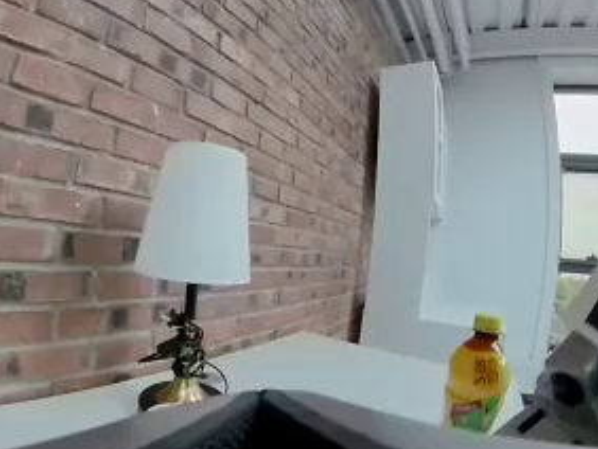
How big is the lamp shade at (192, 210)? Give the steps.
Actual size ≈ 17.5 cm
Endpoints: (192, 142), (192, 282)
Size in the image = 282 - 142 = 140 px
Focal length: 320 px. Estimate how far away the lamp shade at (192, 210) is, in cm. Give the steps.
Distance = focal length · actual size / size in the image = 320 · 17.5 / 140 = 40.0 cm
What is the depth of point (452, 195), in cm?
237.1
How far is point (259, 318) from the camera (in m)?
0.859
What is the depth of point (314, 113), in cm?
104.0
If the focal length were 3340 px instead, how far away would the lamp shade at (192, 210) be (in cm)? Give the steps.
Distance = focal length · actual size / size in the image = 3340 · 17.5 / 140 = 417.5 cm
